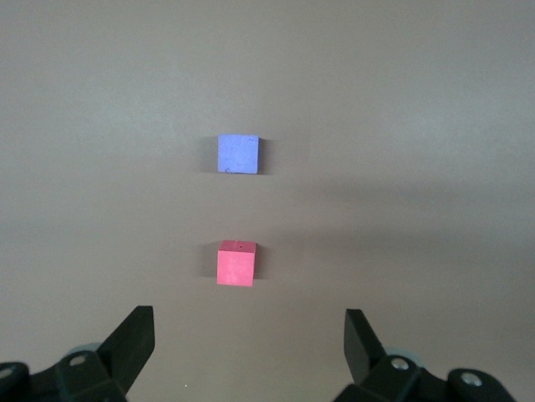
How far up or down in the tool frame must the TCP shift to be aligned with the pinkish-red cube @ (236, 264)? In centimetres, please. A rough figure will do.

7 centimetres down

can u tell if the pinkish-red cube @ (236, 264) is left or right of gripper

Left

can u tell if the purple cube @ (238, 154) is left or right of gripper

Left

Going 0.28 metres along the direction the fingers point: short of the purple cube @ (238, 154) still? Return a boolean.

True

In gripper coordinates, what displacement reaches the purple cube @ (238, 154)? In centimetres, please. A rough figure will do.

4 centimetres left, 11 centimetres up, 35 centimetres forward

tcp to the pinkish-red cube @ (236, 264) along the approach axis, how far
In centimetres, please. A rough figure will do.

About 37 centimetres

